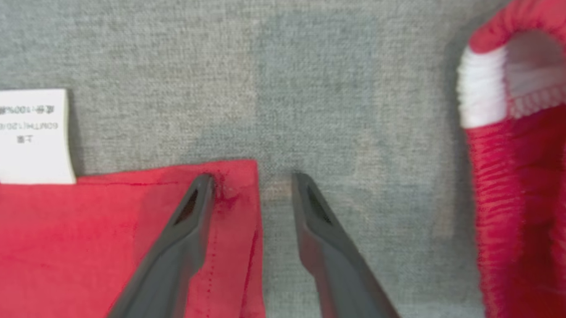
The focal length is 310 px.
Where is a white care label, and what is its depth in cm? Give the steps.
Location: (24, 123)
Opposite edges: (26, 90), (30, 184)
Size in pixels = √((30 − 26)² + (184 − 90)²) = 94 px
Actual size ≈ 3.1 cm
Distance from the camera = focal length × actual size ÷ size in pixels = 310 × 3.1 ÷ 94 = 10.2 cm
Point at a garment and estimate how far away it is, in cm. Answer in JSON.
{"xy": [545, 91], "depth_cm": 8.4}
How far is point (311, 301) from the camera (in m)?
0.11
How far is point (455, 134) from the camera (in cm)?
9.4
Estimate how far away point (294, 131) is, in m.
0.10
